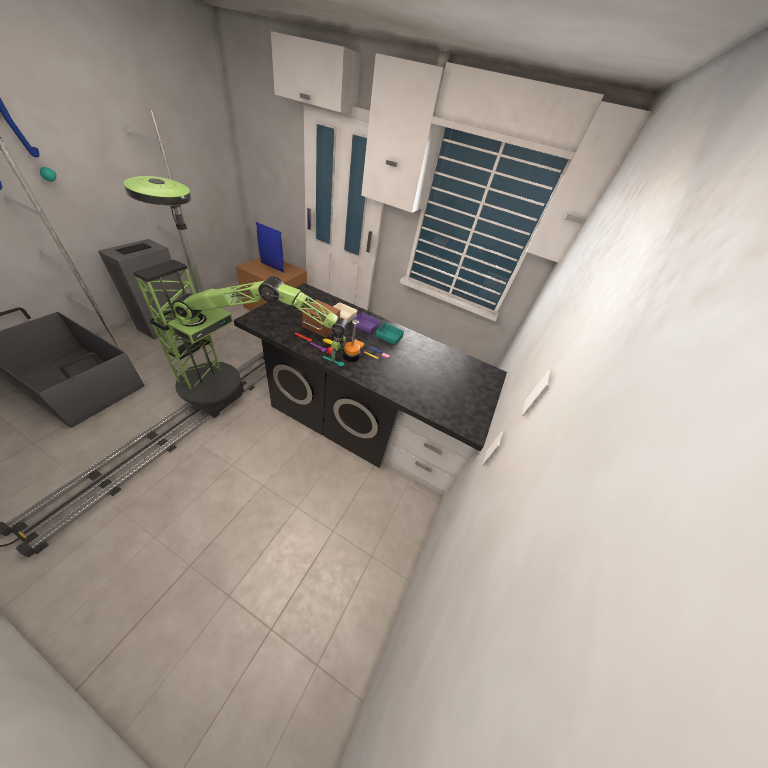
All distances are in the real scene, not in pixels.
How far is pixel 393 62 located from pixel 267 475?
3188 millimetres

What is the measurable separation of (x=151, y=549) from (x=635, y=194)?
314.5 centimetres

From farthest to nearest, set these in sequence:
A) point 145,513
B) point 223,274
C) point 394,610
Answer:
point 223,274, point 145,513, point 394,610

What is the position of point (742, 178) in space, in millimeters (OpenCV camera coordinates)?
(658, -377, 539)

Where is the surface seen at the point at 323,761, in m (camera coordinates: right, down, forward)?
(-0.287, 1.793, 1.397)

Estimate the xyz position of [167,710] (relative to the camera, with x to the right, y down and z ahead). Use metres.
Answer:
(-1.048, 1.581, 1.424)

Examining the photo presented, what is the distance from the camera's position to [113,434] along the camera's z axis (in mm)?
2337

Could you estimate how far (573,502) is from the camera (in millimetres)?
564

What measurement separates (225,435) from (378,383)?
4.857ft

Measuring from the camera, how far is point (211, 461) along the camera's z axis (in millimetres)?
2319

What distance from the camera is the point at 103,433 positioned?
91.68 inches

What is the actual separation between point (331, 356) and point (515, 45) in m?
1.942

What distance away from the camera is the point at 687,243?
0.616 m

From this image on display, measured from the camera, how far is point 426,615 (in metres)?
1.183

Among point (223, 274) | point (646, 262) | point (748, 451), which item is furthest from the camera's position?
point (223, 274)

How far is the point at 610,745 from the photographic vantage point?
0.970 feet

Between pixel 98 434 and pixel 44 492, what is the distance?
0.476m

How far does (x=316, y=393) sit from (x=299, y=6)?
2497mm

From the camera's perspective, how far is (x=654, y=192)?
97.4cm

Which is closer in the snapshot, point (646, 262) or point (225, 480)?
point (646, 262)

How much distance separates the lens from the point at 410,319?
370.3 cm

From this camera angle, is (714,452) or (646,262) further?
(646,262)

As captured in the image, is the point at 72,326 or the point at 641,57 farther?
the point at 72,326
